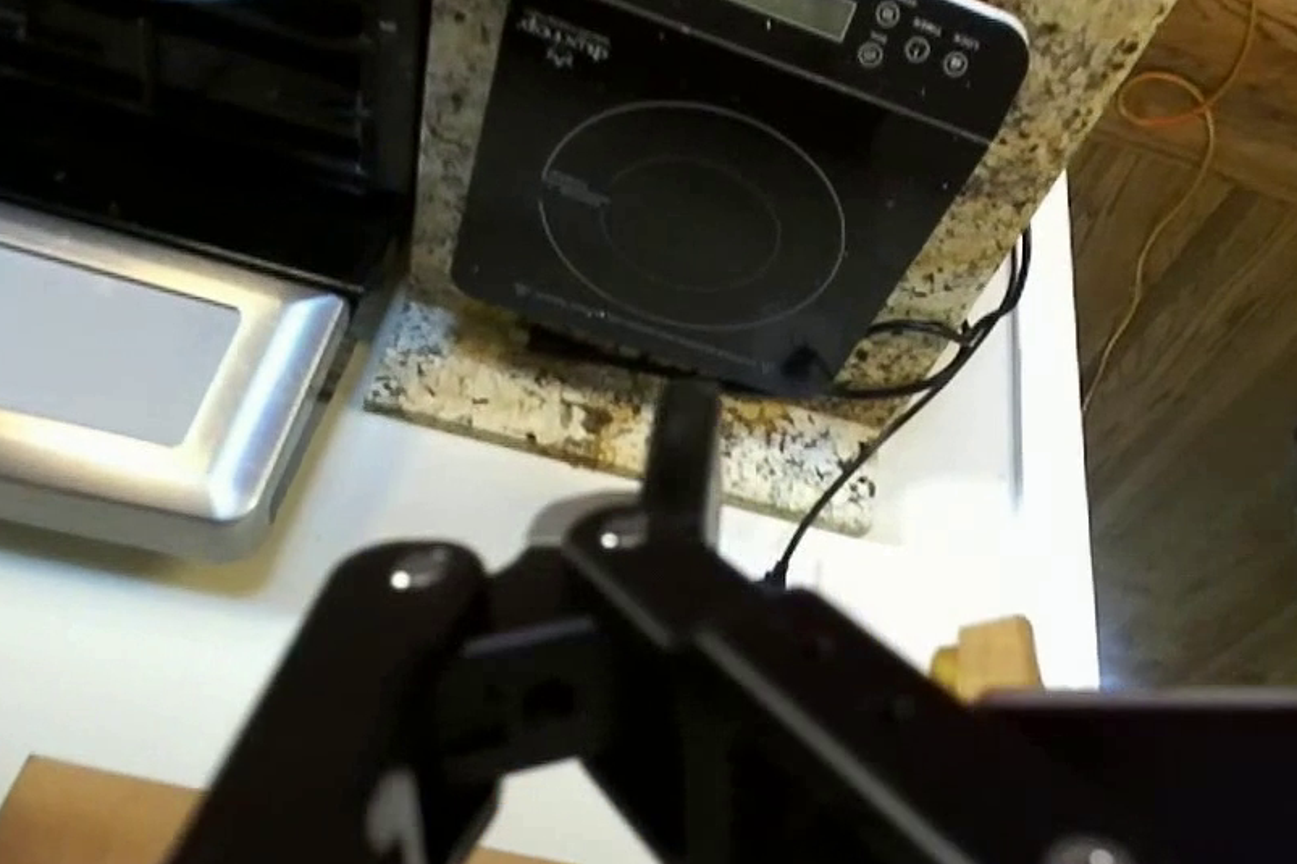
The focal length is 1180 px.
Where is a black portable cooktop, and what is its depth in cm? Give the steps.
Location: (753, 91)
Opposite edges: (496, 67), (944, 210)
Apparent size = sqrt((944 - 496)**2 + (210 - 67)**2) = 470 px
Actual size ~ 29.0 cm
Depth = focal length * actual size / apparent size = 1180 * 29.0 / 470 = 72.8 cm
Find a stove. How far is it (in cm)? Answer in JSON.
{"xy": [86, 168], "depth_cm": 79.8}
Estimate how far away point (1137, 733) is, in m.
0.093
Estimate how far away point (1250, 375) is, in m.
2.343
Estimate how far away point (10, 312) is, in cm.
72.0
